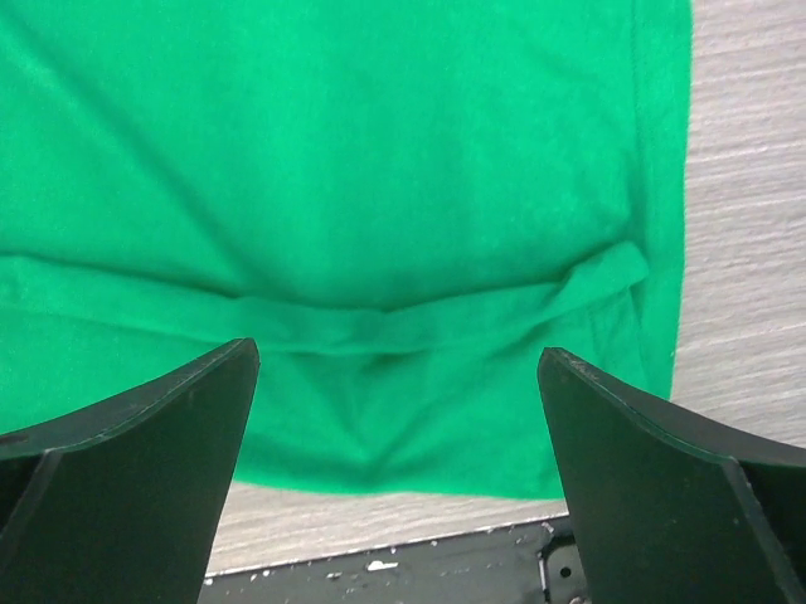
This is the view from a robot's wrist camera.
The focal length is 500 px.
the green t-shirt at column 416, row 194 lateral offset from jaws: Right: 8mm
lens-to-green t-shirt distance: 250mm
